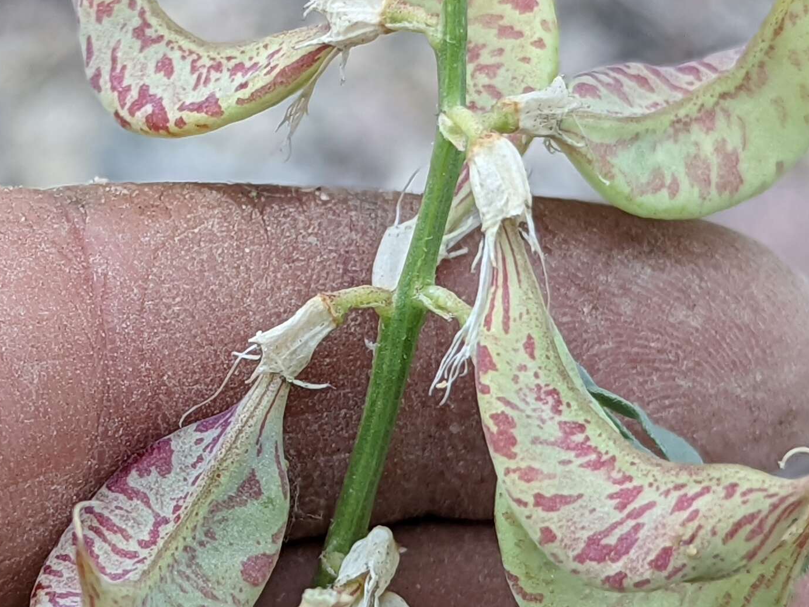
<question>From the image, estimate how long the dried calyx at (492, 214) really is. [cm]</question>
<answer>about 1.2 cm</answer>
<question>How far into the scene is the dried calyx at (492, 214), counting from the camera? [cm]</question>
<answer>about 8.8 cm</answer>
